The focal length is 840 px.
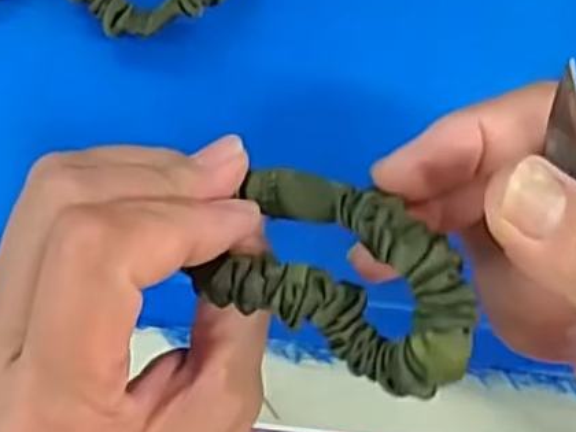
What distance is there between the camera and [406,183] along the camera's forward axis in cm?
20.3

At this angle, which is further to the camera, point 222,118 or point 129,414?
point 222,118

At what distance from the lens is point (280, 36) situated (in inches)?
13.05

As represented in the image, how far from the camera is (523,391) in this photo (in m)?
0.32

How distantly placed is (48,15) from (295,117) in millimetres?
103

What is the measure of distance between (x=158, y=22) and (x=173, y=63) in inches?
0.89

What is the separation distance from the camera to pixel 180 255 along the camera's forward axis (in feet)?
0.60

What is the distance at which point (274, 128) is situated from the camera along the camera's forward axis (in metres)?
0.34

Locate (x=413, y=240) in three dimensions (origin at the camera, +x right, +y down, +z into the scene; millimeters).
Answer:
(28, 5, 188)

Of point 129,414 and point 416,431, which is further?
point 416,431

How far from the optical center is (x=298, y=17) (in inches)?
13.08

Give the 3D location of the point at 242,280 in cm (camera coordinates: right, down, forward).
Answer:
(-1.1, 1.5, 20.0)

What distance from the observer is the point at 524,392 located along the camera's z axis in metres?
0.32

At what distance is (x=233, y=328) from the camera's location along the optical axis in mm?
219

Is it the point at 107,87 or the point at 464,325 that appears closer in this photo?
the point at 464,325

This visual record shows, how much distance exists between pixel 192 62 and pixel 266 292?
6.10 inches

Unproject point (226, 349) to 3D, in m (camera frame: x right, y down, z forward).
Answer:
(-0.016, 0.034, 0.218)

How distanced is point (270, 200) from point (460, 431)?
150 millimetres

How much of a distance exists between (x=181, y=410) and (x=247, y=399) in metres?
0.02

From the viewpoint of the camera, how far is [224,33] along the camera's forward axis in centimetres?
32.7

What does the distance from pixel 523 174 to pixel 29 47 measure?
212 millimetres
